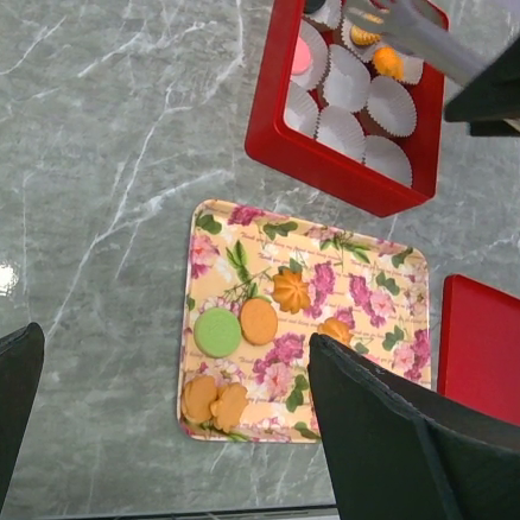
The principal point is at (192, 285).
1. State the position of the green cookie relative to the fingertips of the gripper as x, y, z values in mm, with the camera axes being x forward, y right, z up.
266, 27, -19
